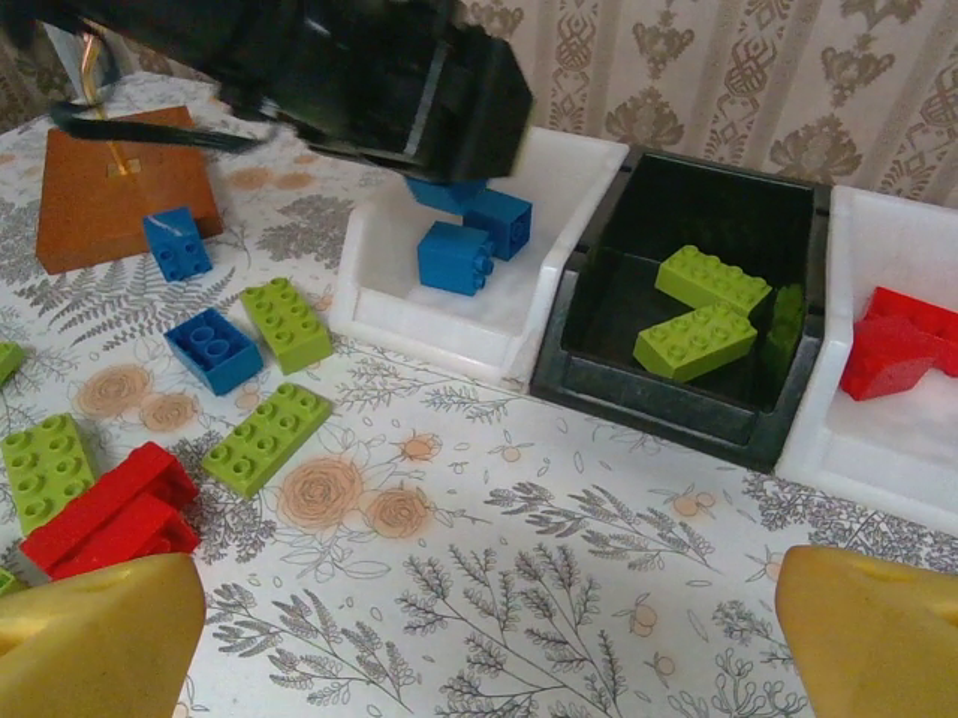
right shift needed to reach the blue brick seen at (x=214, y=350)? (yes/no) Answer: no
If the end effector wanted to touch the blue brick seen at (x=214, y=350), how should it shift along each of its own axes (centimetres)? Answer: left: 15.3, down: 6.5, forward: 23.6
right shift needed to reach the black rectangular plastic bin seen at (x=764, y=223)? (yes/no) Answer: yes
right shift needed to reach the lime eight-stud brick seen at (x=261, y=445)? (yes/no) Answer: no
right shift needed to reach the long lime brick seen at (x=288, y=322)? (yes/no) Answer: no
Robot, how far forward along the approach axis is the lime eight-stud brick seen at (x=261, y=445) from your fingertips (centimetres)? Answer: 18.0
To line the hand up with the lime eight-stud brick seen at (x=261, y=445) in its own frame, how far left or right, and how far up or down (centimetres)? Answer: left: 11.2, down: 9.2
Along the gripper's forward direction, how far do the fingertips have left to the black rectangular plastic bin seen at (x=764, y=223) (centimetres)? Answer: 29.3
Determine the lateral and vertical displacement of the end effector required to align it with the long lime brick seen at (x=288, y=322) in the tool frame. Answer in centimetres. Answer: left: 11.5, down: 5.5
